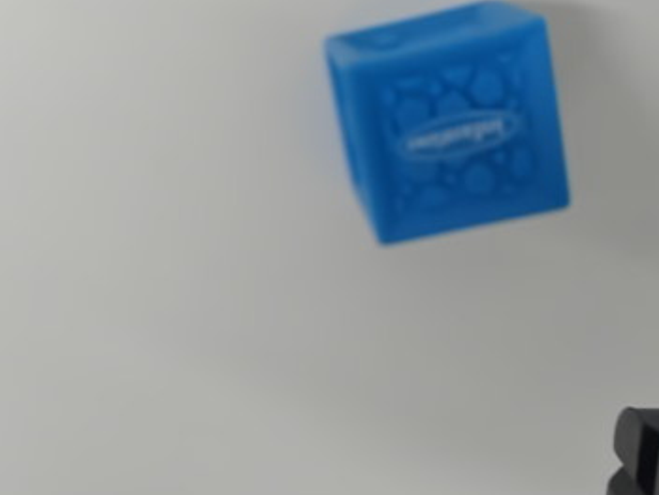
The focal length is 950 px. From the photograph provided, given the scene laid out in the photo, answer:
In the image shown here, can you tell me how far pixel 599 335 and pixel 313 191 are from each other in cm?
11.3

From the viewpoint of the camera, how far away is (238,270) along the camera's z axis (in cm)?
32.1

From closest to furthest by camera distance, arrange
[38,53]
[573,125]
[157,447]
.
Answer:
[38,53] → [573,125] → [157,447]

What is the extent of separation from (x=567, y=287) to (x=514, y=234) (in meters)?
0.027

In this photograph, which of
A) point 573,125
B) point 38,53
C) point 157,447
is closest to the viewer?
point 38,53

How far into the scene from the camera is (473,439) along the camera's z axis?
351 mm

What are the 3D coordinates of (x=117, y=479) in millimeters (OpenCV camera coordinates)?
(-76, 82, 342)

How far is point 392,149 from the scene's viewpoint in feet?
0.859

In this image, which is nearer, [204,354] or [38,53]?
[38,53]

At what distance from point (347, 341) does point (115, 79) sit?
11.9 centimetres

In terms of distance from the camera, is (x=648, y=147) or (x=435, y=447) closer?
(x=648, y=147)

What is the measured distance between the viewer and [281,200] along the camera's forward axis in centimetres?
31.4

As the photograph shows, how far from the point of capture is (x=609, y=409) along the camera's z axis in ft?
1.155

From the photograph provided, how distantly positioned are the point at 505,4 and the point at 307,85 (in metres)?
0.065

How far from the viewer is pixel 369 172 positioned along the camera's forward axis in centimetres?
26.4

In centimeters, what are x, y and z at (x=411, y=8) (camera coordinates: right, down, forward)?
(2.6, -7.5, 29.8)

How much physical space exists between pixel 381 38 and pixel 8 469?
0.199m

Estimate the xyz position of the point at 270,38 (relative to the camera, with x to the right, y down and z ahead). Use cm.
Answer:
(-1.9, -6.6, 29.6)

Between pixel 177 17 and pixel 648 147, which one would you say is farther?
pixel 648 147

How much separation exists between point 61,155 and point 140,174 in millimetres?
26

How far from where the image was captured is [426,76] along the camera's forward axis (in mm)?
256

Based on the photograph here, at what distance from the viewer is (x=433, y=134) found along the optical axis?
261mm

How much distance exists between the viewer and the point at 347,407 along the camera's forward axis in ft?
1.122
